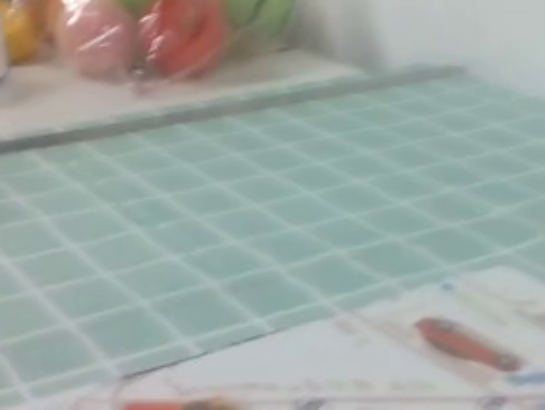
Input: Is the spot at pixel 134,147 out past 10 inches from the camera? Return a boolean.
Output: true
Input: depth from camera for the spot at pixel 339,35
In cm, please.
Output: 117.6 centimeters
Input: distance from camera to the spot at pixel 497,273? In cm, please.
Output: 60.4 centimeters
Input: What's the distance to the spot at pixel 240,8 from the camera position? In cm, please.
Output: 112.6 centimeters
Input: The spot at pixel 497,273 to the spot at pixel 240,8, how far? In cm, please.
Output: 58.7 centimeters
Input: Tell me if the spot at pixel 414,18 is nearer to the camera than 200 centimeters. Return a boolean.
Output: true
